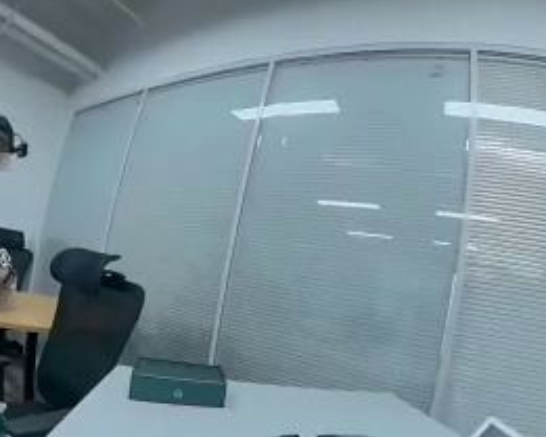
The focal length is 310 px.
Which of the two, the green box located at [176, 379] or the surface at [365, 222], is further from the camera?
the surface at [365, 222]
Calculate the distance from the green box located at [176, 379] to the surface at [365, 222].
about 3.2 feet
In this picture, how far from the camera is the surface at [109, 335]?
about 3.1 feet
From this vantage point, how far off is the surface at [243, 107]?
about 6.0 feet
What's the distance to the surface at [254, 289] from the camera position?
about 4.9 feet
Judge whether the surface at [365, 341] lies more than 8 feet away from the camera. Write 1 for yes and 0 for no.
0
